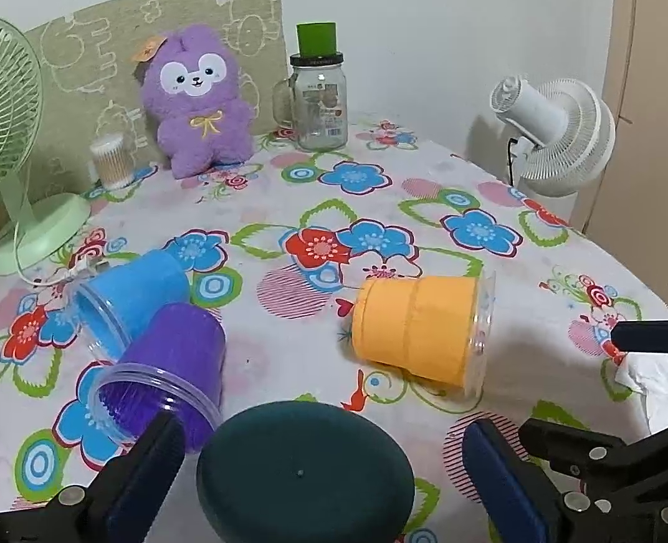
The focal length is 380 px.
[request] How far is the point at (7,229) away from the purple plush toy at (196,102)? Use meters.
[reply] 0.332 metres
[request] camera to the point at (238,393) distance pls
Use meters.
[reply] 0.235 metres
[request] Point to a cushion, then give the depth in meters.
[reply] The camera can't see the cushion from here.
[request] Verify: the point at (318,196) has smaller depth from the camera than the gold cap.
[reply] No gold cap in view, so I can't say.
[request] Find a blue cup. Give the pixel, then the depth in meters.
[reply] (134,298), 0.230 metres
[request] What is the depth separation between the dark green cup at (305,492) and the point at (604,70), the farther of the two? Use meters.
[reply] 0.880 metres
